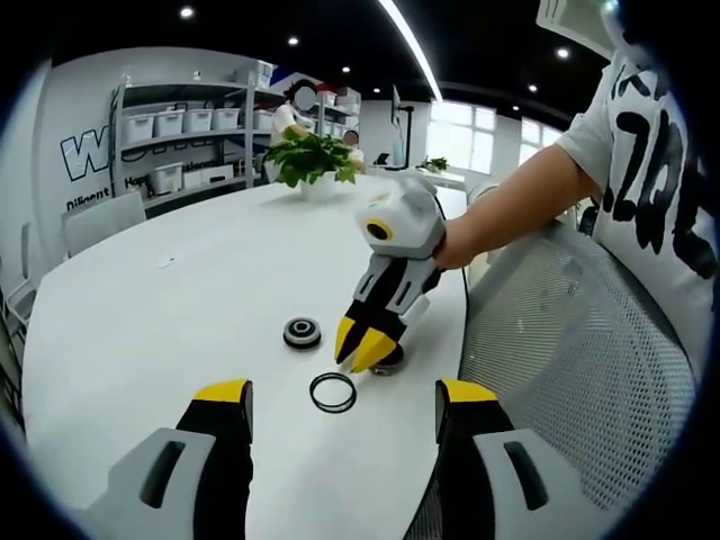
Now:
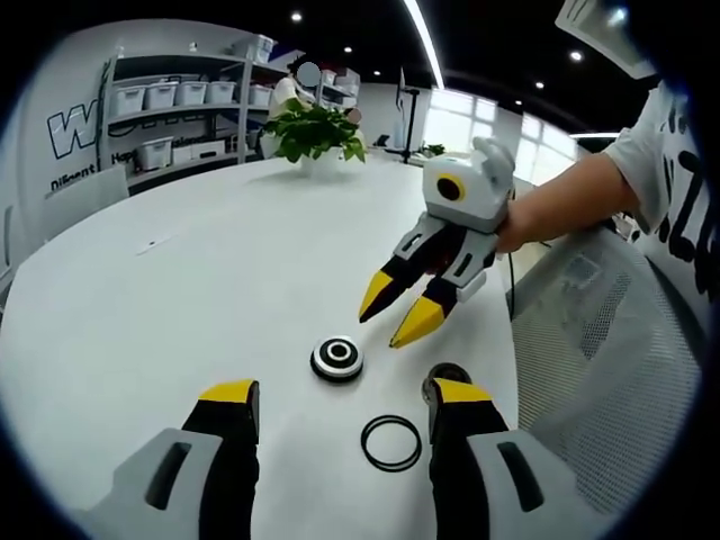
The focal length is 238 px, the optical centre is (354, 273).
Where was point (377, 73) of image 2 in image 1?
[377, 91]
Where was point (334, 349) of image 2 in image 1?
[298, 325]
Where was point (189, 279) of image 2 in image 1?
[203, 285]
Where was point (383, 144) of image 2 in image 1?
[383, 162]
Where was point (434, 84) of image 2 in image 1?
[433, 97]
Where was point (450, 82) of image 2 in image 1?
[448, 94]
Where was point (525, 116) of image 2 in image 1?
[524, 121]
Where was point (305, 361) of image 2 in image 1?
[279, 339]
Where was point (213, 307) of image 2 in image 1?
[221, 303]
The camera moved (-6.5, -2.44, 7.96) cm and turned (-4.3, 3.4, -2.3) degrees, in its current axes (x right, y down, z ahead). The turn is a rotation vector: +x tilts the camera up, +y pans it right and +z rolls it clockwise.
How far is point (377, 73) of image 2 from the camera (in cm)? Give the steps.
Match in image 1: (377, 91)
Lens distortion: too large to triangulate
Depth by eye ≈ 392.5 cm
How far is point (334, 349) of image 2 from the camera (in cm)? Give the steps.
Match in image 1: (298, 325)
Lens distortion: small
Corrected for the turn = (298, 325) rotated by (4.3, -3.4, 2.3) degrees = (282, 305)
Parallax in x = 282 - 334 = -52 px
Pixels from centre = 282 - 354 = -72 px
Depth = (focal length × move right - pixels from centre × move ahead) / parallax = (238 × (-6.5) - (-72) × 7.96) / (-52) = (-1547 - (-573.12)) / (-52) = -973.88 / (-52) = 18.7 cm
